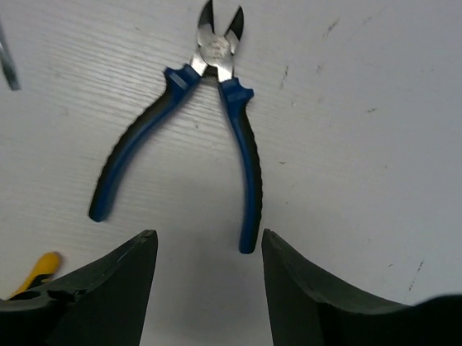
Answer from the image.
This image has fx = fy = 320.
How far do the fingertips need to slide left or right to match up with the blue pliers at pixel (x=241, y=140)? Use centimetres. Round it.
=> 2 to the right
